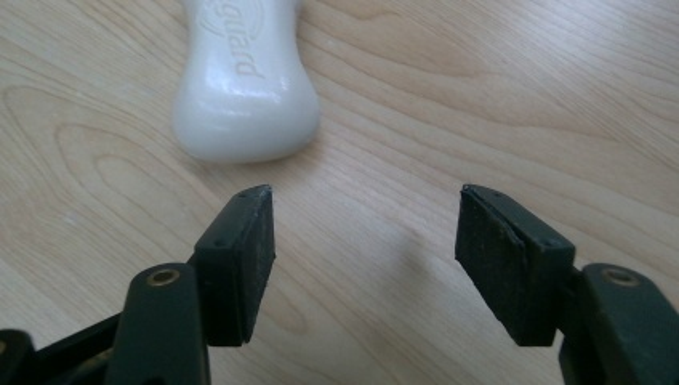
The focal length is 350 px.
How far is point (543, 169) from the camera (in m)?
0.139
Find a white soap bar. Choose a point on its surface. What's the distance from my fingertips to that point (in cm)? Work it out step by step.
Where the fingertips would meet: pixel (366, 212), depth ≈ 11.2 cm
White soap bar: pixel (245, 105), depth ≈ 11.3 cm
Forward = object depth − fingertip depth = 11.3 − 11.2 = 0.1 cm
Right of the fingertips ≈ -3.9 cm
Down from the fingertips ≈ -3.5 cm
Distance = √(forward² + right² + down²) = √(0.1² + (-3.9)² + (-3.5)²) = 5.2 cm
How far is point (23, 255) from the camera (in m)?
0.124
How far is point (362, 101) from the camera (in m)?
0.146
